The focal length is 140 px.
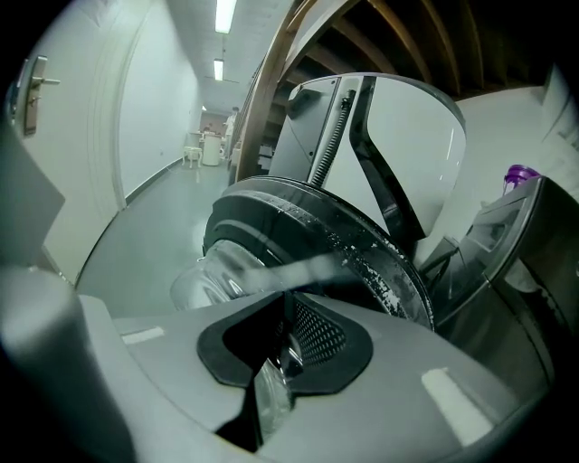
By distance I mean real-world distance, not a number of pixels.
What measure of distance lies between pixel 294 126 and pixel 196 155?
3069mm

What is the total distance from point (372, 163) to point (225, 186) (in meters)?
2.116

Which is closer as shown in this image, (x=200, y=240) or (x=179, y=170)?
(x=200, y=240)

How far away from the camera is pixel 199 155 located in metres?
2.456

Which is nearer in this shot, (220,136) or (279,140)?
(279,140)

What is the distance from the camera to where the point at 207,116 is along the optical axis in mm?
2643

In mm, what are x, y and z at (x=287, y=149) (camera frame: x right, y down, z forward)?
(-13, -297, 494)

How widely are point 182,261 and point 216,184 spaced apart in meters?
1.550

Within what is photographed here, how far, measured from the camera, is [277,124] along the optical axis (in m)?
1.315

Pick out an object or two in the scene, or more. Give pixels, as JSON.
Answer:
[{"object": "washing machine door", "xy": [362, 253]}]

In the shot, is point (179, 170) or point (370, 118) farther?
point (179, 170)

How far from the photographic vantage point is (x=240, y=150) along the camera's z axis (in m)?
1.087

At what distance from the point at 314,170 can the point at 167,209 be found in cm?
146.5

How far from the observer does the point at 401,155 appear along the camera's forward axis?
0.767 ft

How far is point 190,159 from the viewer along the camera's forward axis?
237.0 centimetres

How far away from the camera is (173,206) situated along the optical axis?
45.42 inches

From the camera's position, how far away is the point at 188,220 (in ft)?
3.543

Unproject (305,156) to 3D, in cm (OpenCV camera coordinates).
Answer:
(4.8, -22.6, 41.9)
